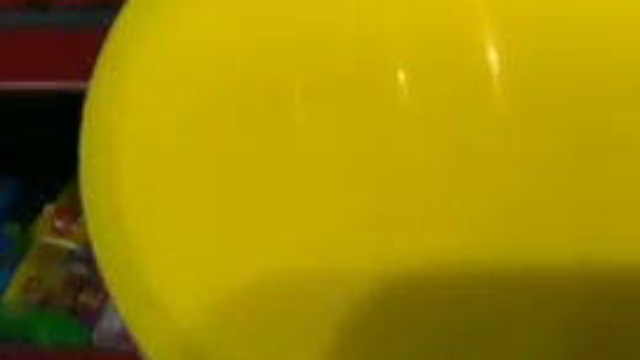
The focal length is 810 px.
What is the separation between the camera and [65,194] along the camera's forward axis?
3.196ft

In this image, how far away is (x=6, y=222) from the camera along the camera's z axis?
0.969 m

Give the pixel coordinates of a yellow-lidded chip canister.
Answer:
(576, 192)

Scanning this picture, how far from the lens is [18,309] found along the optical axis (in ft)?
2.899

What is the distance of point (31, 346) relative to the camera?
0.860m
